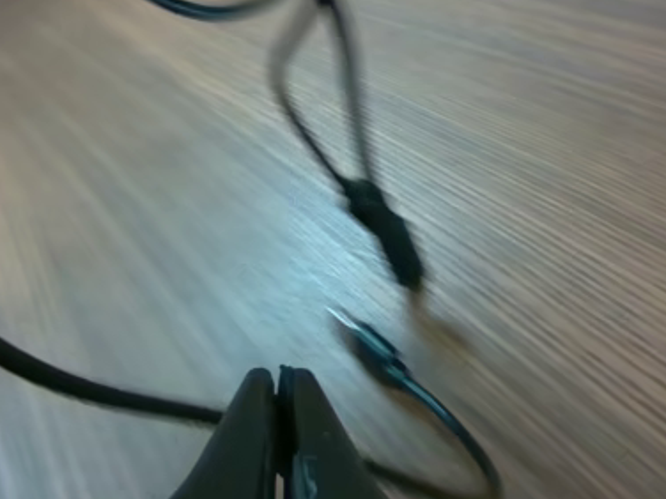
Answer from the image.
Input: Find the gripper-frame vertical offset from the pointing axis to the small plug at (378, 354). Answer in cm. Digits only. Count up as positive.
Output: -6.2
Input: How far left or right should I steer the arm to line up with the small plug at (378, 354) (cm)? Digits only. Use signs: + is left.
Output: -3.2
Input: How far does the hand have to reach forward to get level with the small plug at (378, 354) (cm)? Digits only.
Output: 8.1
